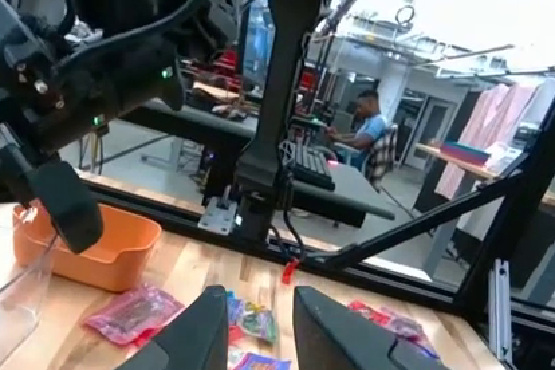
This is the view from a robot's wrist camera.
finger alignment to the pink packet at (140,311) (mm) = 96 left; 177 down
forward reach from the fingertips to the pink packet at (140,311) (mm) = 293
